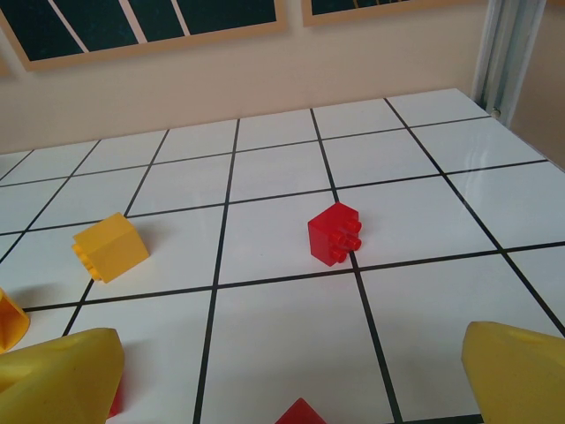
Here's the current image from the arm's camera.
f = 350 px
Question: Project the centers of the yellow-orange lego at pixel x=14, y=320 and the orange-yellow block at pixel x=109, y=247 onto the image's horizontal axis. Which end of the resulting interval, left or right, comes from the yellow-orange lego at pixel x=14, y=320?
(a) left
(b) right
Answer: a

Question: If something were placed exactly halfway between the yellow-orange lego at pixel x=14, y=320 and the orange-yellow block at pixel x=109, y=247, would it appear to the right of the yellow-orange lego at pixel x=14, y=320?
(a) no
(b) yes
Answer: b

Question: If this image were a map with north pointing up, which of the orange-yellow block at pixel x=109, y=247 or the yellow-orange lego at pixel x=14, y=320 would lie further north?
(a) the yellow-orange lego
(b) the orange-yellow block
Answer: b

